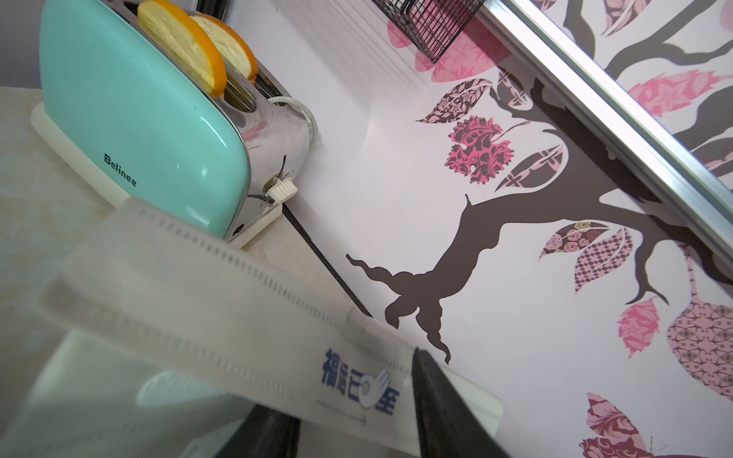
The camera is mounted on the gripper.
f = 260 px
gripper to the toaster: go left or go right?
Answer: left
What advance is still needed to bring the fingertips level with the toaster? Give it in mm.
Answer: 186
